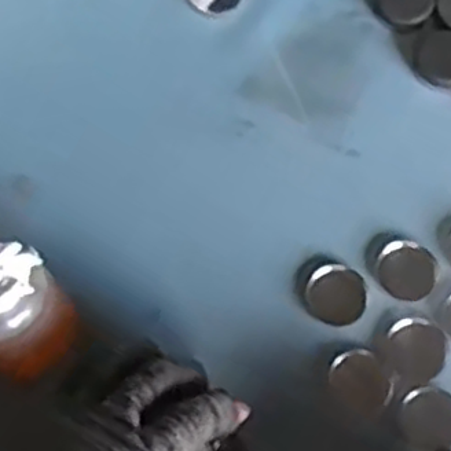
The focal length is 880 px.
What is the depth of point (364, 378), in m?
0.46
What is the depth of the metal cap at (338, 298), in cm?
48.3
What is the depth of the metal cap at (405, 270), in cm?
48.7
